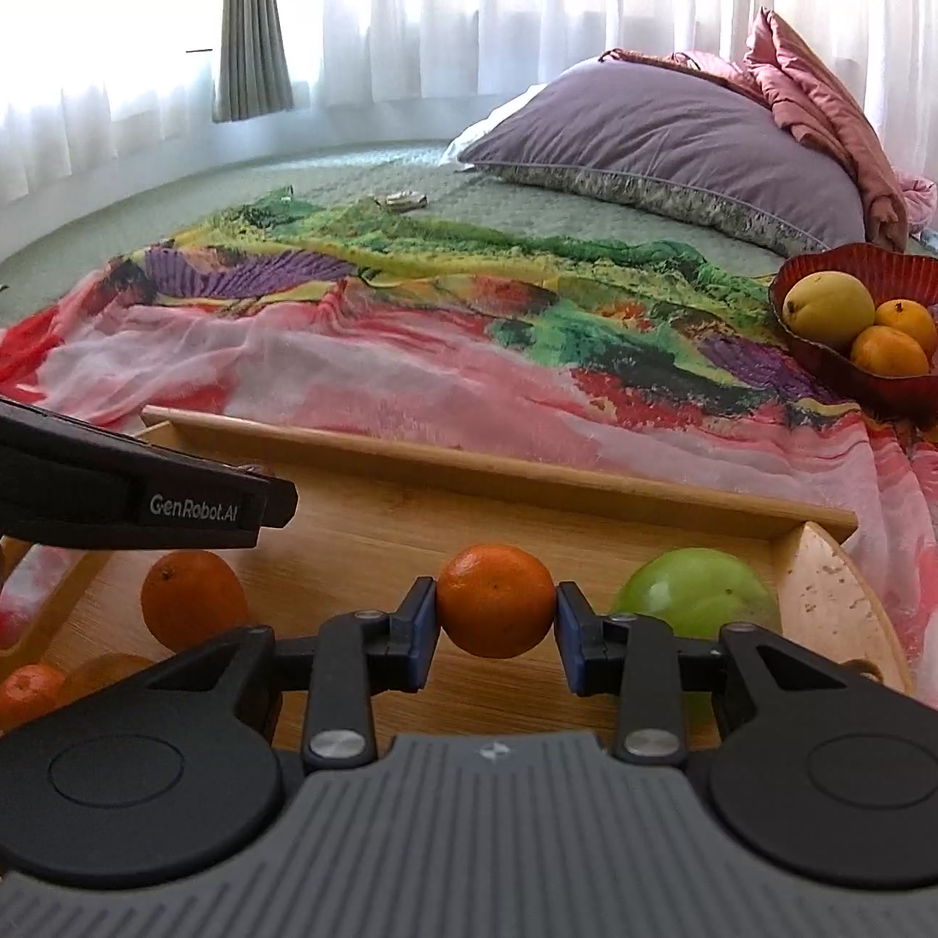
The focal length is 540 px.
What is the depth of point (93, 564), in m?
0.19
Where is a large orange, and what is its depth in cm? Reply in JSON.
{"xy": [493, 594], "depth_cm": 12.9}
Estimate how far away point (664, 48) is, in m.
1.03
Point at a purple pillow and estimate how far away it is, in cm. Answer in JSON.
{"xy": [662, 141], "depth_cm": 65.6}
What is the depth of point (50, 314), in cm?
42.2
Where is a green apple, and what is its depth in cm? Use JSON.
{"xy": [702, 591], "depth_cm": 14.0}
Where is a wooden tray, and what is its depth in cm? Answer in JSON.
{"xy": [385, 512], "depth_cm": 22.9}
